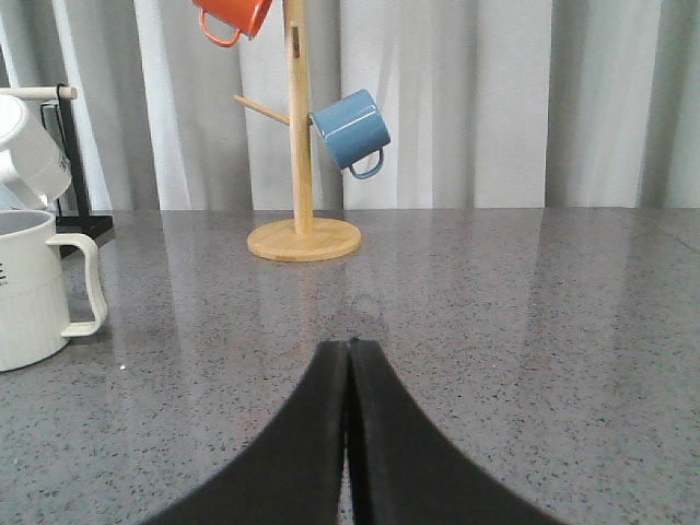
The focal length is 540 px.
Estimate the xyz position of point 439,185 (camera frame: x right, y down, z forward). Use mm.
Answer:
(131, -91, 763)

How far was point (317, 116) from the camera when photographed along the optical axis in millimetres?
569

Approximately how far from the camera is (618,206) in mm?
748

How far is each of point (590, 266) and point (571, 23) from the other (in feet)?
1.09

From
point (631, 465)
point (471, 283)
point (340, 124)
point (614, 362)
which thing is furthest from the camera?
point (340, 124)

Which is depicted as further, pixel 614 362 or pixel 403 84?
pixel 403 84

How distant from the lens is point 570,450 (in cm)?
29.5

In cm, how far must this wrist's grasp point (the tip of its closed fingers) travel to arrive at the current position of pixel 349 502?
16.0

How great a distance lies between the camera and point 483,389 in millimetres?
348

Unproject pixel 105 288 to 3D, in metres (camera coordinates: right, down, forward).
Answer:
(-0.231, 0.037, 0.519)

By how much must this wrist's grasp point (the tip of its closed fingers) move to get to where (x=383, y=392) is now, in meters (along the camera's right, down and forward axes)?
(0.003, -0.008, -0.024)

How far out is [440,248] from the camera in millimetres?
600

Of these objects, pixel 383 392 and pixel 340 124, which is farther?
pixel 340 124

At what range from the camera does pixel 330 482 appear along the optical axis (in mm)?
82

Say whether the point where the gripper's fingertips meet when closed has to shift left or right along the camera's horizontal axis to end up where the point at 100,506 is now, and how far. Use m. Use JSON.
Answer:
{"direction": "left", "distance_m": 0.122}

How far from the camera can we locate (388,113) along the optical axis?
72.3 cm

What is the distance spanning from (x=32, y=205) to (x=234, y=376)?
0.34 meters

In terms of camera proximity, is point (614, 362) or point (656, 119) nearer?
point (614, 362)

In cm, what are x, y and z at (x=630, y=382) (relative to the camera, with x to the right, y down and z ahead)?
(18.4, 8.6, 35.3)

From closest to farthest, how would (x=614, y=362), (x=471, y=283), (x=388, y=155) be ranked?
(x=614, y=362)
(x=471, y=283)
(x=388, y=155)

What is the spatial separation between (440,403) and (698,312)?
0.850 feet

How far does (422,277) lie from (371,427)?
44.8 cm

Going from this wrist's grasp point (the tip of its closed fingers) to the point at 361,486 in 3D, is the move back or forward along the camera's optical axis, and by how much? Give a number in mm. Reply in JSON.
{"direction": "back", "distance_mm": 32}

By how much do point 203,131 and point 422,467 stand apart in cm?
76.4

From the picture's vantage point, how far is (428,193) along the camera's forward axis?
30.09 inches

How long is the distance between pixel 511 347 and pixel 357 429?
32.8 cm

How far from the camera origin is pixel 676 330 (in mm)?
416
